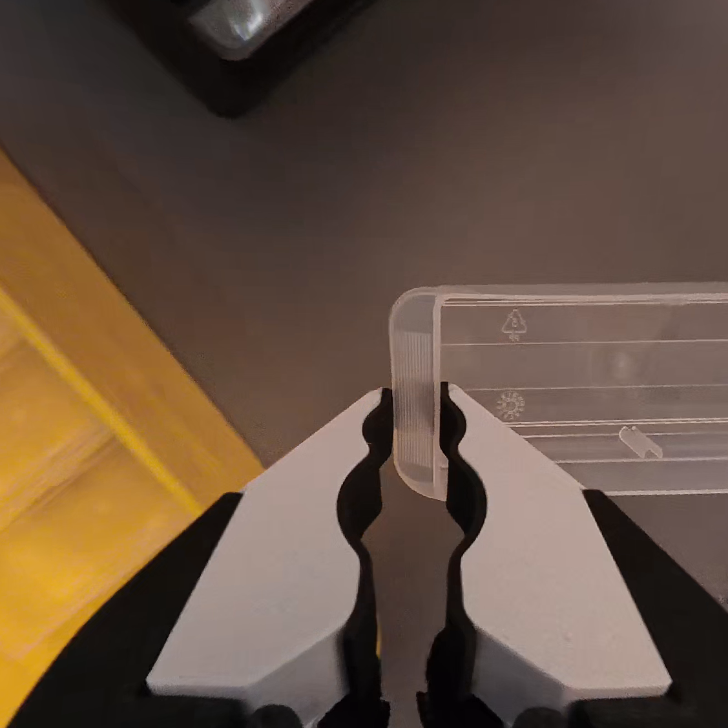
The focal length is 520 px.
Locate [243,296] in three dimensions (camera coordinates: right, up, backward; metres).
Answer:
(-0.054, 0.029, -0.260)

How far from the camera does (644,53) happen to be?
0.237 meters

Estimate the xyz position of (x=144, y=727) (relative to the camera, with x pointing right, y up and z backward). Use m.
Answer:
(-0.025, -0.042, -0.058)

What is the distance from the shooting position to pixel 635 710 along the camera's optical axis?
5.3cm

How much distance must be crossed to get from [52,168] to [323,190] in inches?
4.51

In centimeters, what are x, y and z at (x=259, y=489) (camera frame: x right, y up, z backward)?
(-1.9, -2.4, -9.7)

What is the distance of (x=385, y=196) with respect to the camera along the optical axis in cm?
25.1

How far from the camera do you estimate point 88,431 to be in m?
0.271

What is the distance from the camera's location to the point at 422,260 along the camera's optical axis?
0.835 feet

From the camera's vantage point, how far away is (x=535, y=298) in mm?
155

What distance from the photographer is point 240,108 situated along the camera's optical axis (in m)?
0.234

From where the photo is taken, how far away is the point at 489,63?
0.790 feet

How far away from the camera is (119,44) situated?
0.246 meters
